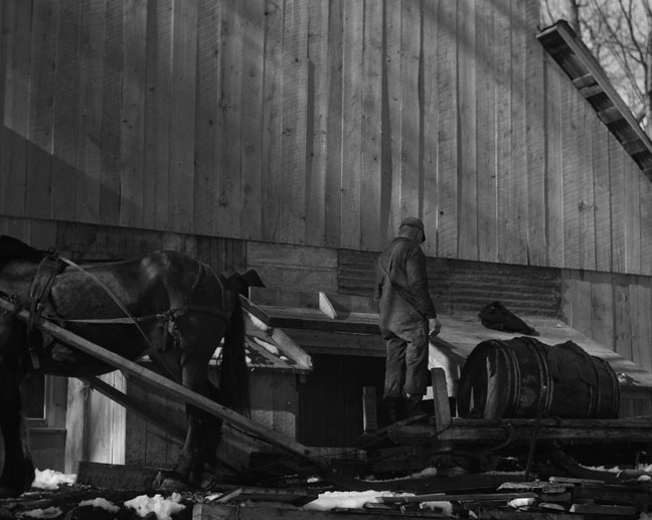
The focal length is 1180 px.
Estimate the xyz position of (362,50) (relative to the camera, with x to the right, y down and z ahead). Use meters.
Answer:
(0.43, -2.47, 14.02)

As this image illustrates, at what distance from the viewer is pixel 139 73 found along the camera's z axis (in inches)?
502

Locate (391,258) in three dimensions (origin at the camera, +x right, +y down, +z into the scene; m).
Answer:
(0.57, -0.01, 10.28)

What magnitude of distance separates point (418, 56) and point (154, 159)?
12.0 feet

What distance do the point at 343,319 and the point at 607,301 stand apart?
4.46 metres

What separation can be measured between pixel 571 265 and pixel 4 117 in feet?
22.8

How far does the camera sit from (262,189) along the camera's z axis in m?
13.1

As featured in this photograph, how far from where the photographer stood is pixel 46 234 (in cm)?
1208

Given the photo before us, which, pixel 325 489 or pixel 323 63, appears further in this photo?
pixel 323 63

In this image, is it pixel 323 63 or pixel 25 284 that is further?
pixel 323 63

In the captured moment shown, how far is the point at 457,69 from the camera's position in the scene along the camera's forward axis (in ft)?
47.6

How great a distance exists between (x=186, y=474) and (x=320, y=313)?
3.56m

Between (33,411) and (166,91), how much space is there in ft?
12.1

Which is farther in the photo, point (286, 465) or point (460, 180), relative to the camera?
point (460, 180)

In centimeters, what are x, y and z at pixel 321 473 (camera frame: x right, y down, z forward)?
(-3, 160, 883)

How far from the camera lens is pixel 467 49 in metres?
14.6

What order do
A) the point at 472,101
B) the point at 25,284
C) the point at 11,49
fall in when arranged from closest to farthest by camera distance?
the point at 25,284
the point at 11,49
the point at 472,101

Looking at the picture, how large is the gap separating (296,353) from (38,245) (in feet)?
10.6

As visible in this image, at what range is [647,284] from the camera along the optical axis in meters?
15.1

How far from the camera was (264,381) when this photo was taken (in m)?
10.2

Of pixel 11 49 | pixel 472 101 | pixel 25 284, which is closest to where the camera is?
pixel 25 284

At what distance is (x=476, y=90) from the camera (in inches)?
573

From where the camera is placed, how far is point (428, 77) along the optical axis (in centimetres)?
1434
